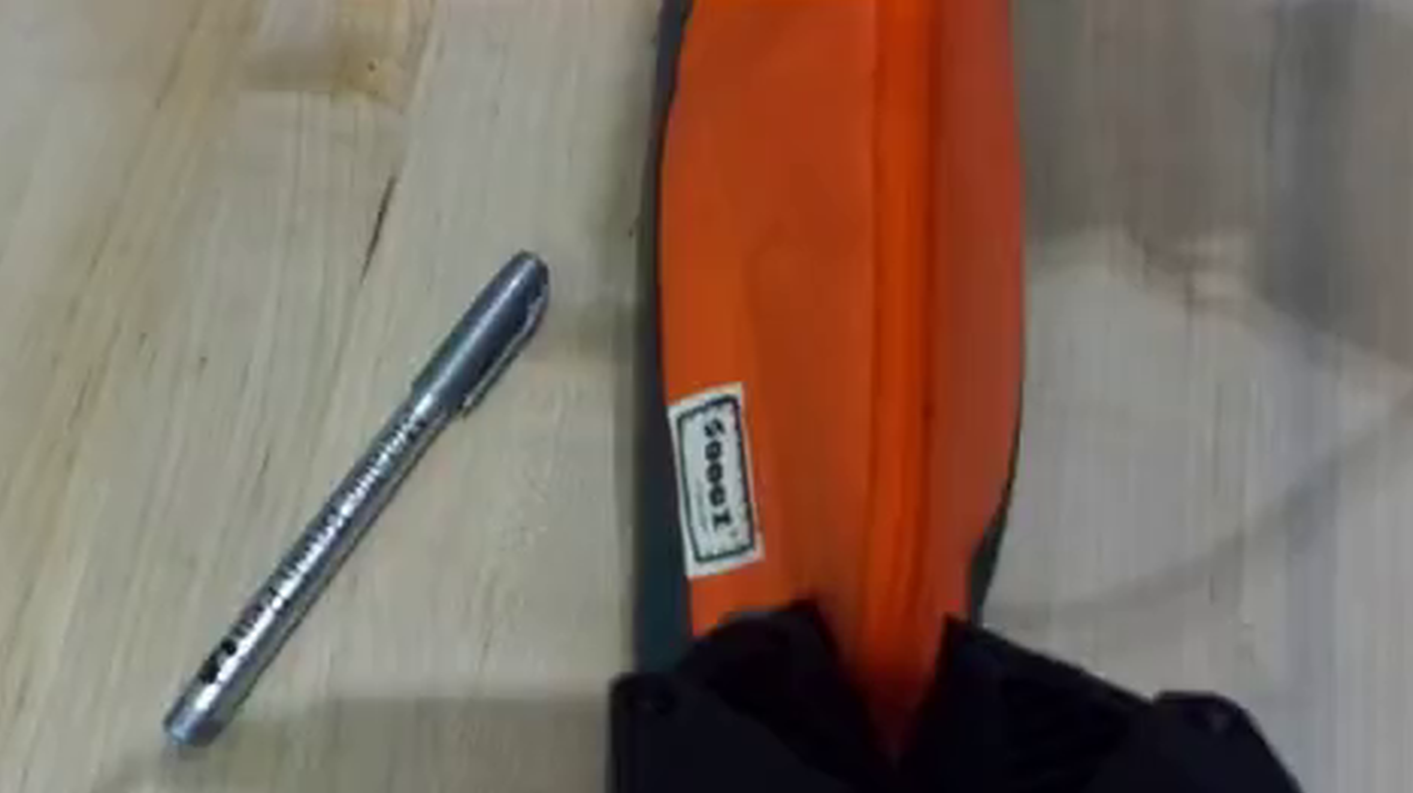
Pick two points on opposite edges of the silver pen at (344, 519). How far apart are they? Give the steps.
Physical span ~ 14.2 cm
Edges: (172, 739), (544, 265)
Apparent span = sqrt((544 - 172)**2 + (739 - 265)**2) = 603 px
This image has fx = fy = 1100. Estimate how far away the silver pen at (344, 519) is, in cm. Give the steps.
Distance from the camera = focal length * physical span / apparent span = 1100 * 14.2 / 603 = 25.9 cm
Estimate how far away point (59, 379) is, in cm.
27.3
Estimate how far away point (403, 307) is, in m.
0.280
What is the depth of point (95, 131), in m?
0.291
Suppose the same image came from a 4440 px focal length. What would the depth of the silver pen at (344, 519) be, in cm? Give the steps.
Distance from the camera = focal length * physical span / apparent span = 4440 * 14.2 / 603 = 104.6 cm
